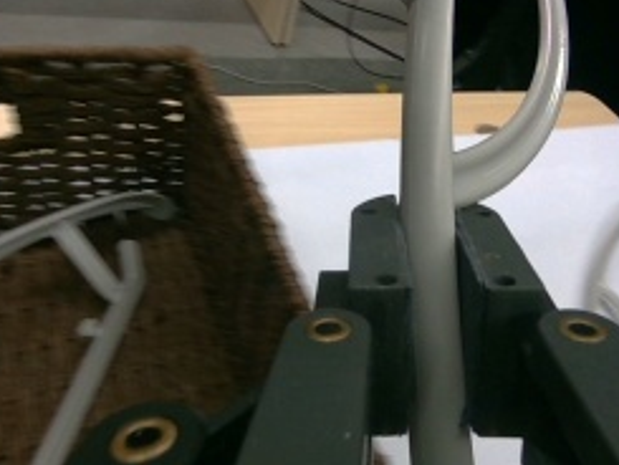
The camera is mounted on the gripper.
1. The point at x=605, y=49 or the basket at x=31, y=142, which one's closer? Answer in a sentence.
The basket at x=31, y=142 is in front.
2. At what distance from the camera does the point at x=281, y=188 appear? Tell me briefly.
43.1 centimeters from the camera.
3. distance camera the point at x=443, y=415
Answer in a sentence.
Its depth is about 8.6 centimeters.
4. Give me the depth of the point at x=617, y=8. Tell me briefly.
121.5 centimeters, roughly.
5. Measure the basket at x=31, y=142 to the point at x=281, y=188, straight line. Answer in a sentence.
The distance is about 17.7 centimeters.
